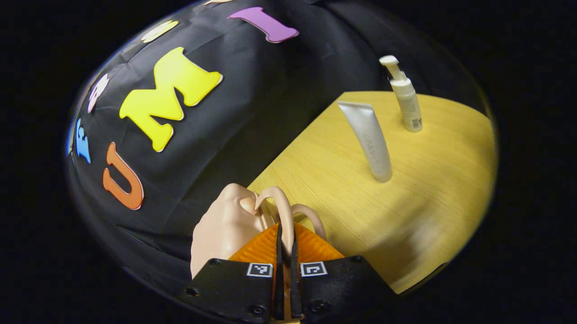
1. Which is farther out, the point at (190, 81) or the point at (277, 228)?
the point at (190, 81)
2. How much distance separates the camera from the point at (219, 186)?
18.5 inches
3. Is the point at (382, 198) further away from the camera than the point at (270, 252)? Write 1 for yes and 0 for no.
1
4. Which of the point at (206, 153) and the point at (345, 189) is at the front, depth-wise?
the point at (345, 189)
